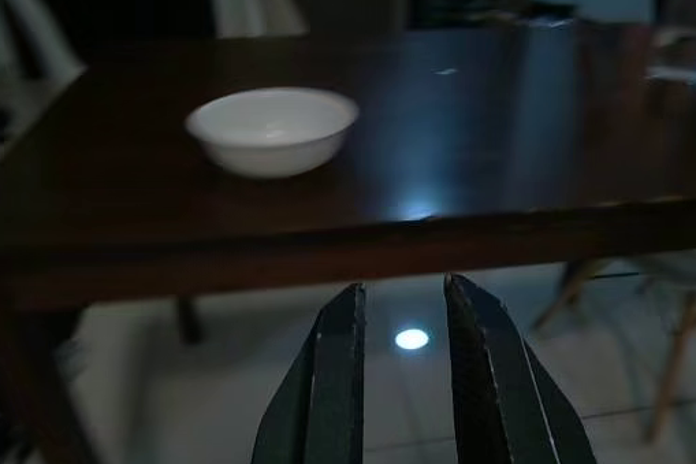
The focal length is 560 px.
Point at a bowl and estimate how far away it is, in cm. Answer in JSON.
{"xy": [276, 132], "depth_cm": 57.1}
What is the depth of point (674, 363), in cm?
100.3
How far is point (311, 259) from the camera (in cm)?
45.4
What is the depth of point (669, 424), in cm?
107.3
